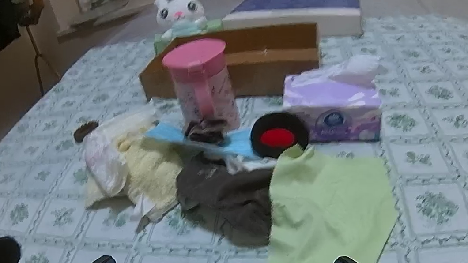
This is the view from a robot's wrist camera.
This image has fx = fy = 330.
In a mirrored, selfie-style preview of this shot, which way from the tissue pack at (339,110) is the pink-lidded cup: right or left?
[A] right
[B] left
[A] right

Which vertical edge of the frame is the closest one to the tissue pack, left or right?
[A] left
[B] right
[B] right

Is there more horizontal room between the green cloth at (331,206) and the right edge of the photo than between it and the left edge?
[A] no
[B] yes
[A] no

